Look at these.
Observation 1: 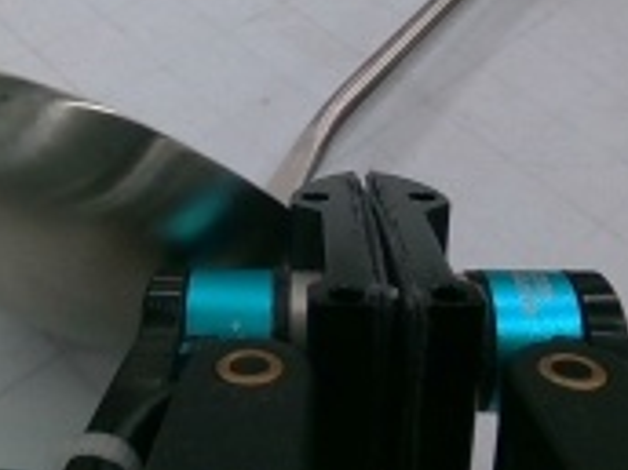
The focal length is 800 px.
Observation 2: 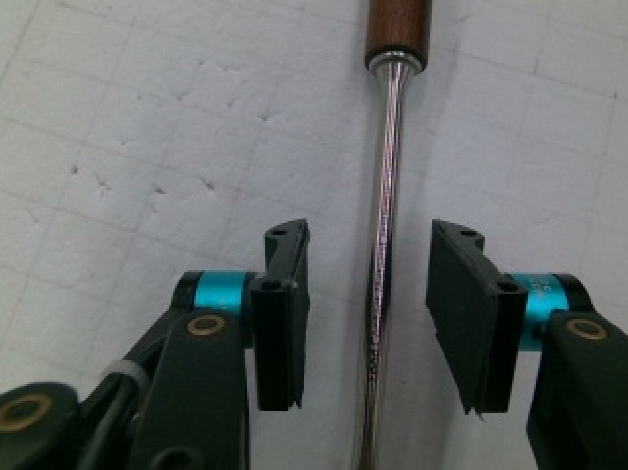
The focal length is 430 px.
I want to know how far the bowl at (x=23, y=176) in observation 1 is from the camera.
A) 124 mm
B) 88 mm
B
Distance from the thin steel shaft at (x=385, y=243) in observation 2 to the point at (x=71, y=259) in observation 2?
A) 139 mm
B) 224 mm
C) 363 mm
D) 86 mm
D
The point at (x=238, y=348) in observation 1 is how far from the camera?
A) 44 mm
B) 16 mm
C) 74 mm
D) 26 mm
C
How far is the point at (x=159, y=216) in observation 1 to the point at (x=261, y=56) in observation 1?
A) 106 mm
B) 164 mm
A
